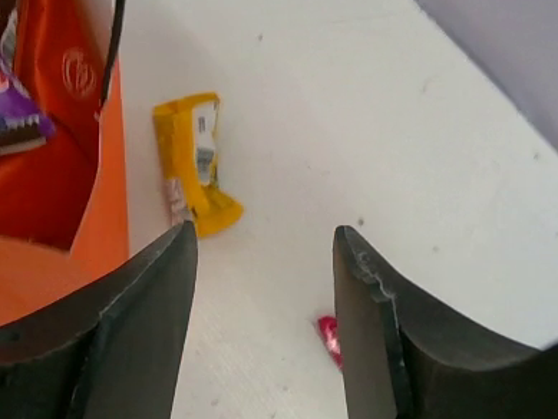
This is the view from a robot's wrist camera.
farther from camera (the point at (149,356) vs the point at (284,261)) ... the point at (284,261)
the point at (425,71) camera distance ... 57.5 centimetres
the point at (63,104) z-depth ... 26.3 centimetres
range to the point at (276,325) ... 47.4 centimetres
